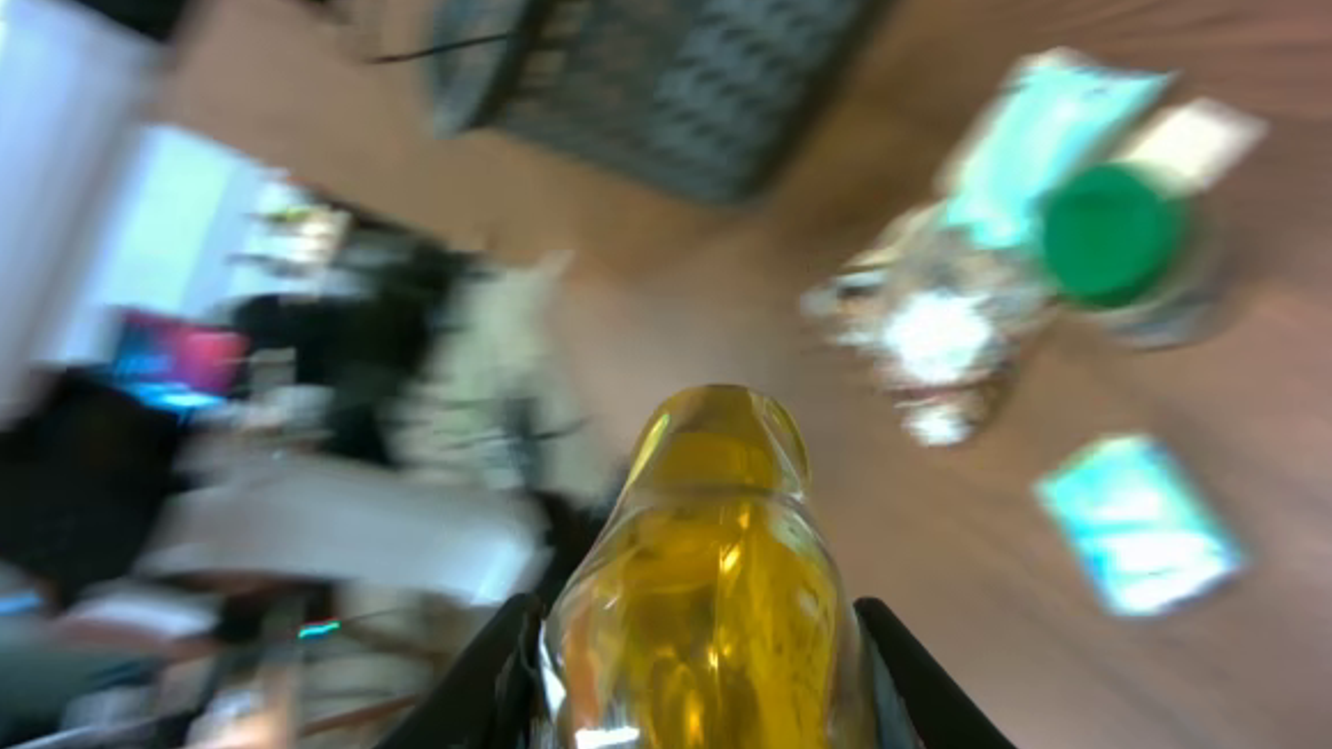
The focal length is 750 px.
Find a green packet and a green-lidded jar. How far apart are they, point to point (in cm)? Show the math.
Green packet: at (1156, 550), depth ≈ 32.7 cm
Green-lidded jar: at (1126, 241), depth ≈ 32.0 cm
Gap in the image plane ≈ 13.7 cm
Depth gap = 32.7 − 32.0 = 0.7 cm
Total distance = √(gap in the image plane² + depth gap²) = √(13.7² + 0.7²) = 13.7 cm
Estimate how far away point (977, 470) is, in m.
0.436
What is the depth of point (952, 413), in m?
0.431
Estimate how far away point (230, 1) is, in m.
0.723
